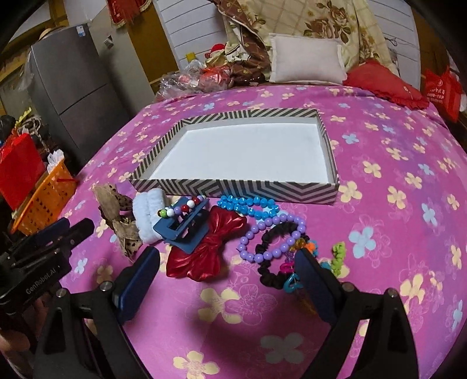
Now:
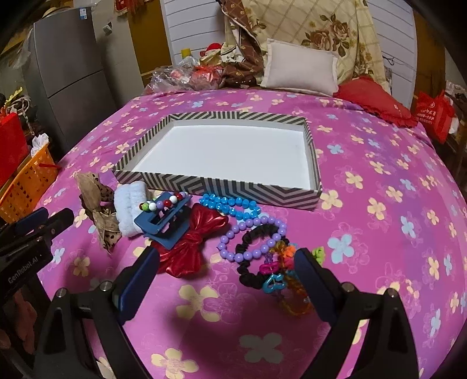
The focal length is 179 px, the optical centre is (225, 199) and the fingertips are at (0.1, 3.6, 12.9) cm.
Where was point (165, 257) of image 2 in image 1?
[185, 261]
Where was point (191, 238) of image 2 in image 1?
[210, 241]
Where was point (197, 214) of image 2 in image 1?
[216, 217]
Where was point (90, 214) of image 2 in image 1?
[111, 224]
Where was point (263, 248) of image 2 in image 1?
[283, 247]
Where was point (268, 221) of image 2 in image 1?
[287, 218]
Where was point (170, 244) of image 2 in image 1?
[190, 248]
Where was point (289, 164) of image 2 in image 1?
[304, 158]
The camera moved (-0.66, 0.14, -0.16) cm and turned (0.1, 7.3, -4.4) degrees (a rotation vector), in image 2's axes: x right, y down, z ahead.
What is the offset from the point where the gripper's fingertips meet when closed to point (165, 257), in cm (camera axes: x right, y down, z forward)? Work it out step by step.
In image 1: (185, 261)
Lens distortion: too large to triangulate
Depth: about 17.5 cm
Right of the camera: about -6.4 cm
Down from the camera: about 6.1 cm
From the fingertips = (right, down, depth) - fingertips = (-6.4, 6.1, 17.5) - (0.1, 3.6, 12.9) = (-6.5, 2.5, 4.6) cm
Between the fingers? no
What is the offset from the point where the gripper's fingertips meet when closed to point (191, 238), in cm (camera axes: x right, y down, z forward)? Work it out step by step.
In image 1: (210, 241)
Lens distortion: small
With the camera's turn undone = (210, 241) rotated by (-0.1, -7.3, 4.4) degrees = (183, 240)
Parallax in x = 183 - 191 = -8 px, too small to triangulate
Depth: about 18.4 cm
Right of the camera: about -3.6 cm
Down from the camera: about 4.2 cm
From the fingertips = (right, down, depth) - fingertips = (-3.6, 4.2, 18.4) - (0.1, 3.6, 12.9) = (-3.7, 0.6, 5.5) cm
Between the fingers? no
